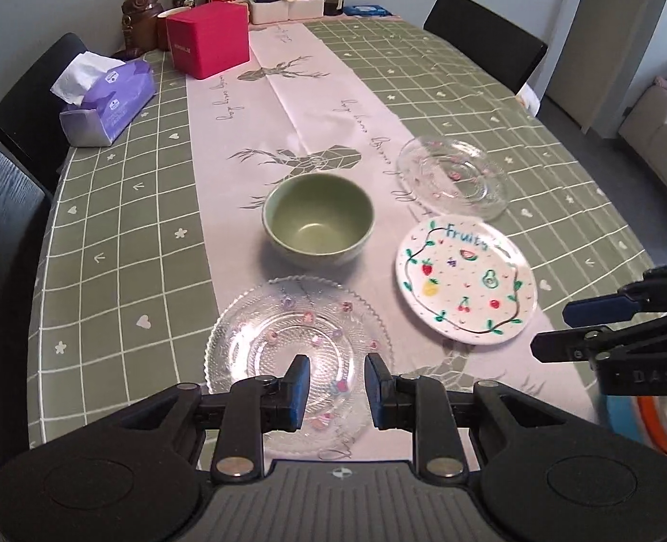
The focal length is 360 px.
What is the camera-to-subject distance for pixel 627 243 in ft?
1.299

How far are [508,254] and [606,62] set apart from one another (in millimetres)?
2518

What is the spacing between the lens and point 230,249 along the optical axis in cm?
34.9

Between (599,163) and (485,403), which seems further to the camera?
(599,163)

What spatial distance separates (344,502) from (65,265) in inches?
16.44

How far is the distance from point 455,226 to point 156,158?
15.41 inches

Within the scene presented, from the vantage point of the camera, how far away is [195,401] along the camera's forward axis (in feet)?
0.280

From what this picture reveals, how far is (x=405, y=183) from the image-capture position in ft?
1.360

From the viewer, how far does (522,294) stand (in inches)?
12.86

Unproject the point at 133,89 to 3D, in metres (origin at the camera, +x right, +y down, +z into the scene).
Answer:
(-0.323, -0.294, 0.457)

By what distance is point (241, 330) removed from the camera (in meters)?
0.301

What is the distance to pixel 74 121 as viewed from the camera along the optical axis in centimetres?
40.4

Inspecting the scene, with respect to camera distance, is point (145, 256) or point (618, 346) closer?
point (618, 346)

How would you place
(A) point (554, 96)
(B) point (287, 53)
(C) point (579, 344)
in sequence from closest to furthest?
(C) point (579, 344), (B) point (287, 53), (A) point (554, 96)

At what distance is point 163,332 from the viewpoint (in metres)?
0.295

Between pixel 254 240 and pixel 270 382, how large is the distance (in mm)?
269

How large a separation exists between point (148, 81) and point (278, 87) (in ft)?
0.750

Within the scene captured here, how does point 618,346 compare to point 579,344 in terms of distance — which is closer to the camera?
point 618,346

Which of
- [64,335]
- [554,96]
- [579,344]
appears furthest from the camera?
[554,96]

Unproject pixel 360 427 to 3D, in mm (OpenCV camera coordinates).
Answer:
(21, 123, 260)

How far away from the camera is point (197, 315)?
0.307 meters

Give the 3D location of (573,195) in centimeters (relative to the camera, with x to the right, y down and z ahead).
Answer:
(35.9, -11.6, 43.9)

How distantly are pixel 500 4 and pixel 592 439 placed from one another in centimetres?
145.9
